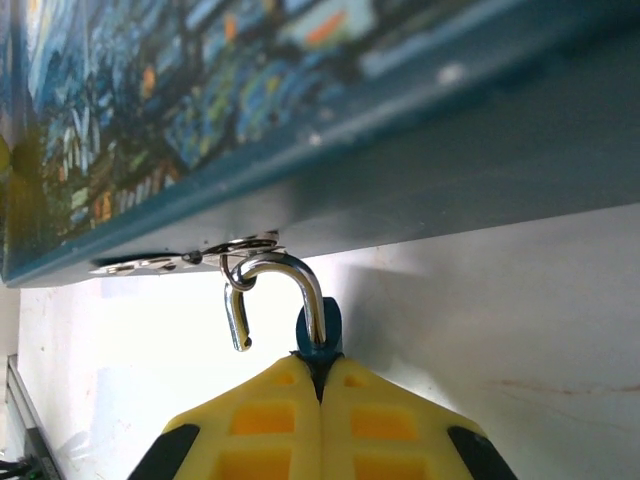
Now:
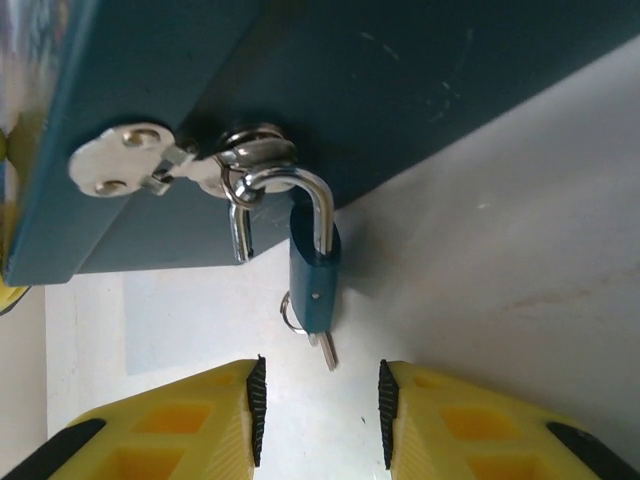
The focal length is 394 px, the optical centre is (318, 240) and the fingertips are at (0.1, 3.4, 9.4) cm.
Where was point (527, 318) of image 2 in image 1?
[510, 396]
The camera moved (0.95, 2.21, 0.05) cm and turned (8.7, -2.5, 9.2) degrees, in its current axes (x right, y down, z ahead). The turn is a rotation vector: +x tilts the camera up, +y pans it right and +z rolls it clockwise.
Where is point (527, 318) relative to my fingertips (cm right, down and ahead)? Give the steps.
Match in image 1: (510, 396)
Lens distortion: small
Corrected for the turn = (510, 396) rotated by (-8.7, 2.5, -9.2) degrees = (576, 436)
Parallax in y = 436 − 318 = 118 px
Pixels from centre = 436 − 240 = 196 px
Depth = (focal length × move down − pixels from centre × move ahead) / parallax = (394 × 2.21 − 196 × 0.05) / 118 = (870.74 − 9.8) / 118 = 860.94 / 118 = 7.3 cm
Right of the camera = (x − centre x) × depth / focal length = (527 − 318) × 7.3 / 394 = 3.9 cm
Down from the camera = (y − centre y) × depth / focal length = (318 − 240) × 7.3 / 394 = 1.4 cm
Offset = (right, down, depth) − fingertips = (3.9, 1.4, 7.3) − (0.1, 3.4, 9.4) = (3.8, -2.0, -2.1) cm
Is that point where the fingertips would close? no
